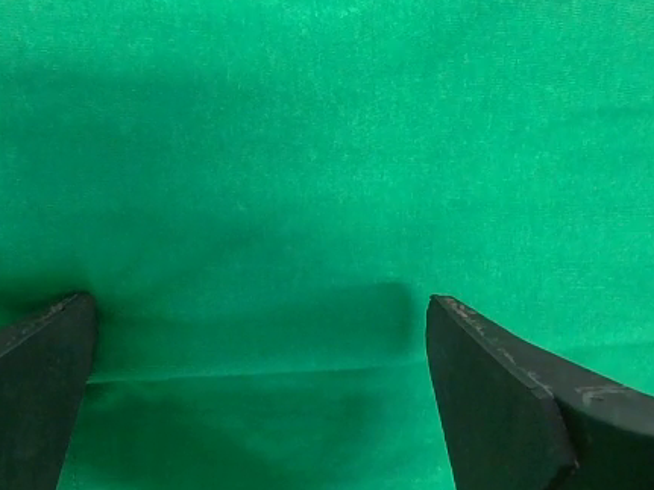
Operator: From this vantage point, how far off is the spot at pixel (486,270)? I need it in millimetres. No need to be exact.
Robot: About 168 mm
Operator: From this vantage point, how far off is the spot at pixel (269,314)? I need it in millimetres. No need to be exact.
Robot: About 153 mm
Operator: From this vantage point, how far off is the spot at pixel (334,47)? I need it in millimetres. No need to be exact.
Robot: About 133 mm
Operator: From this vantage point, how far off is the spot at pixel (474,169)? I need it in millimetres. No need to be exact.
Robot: About 156 mm
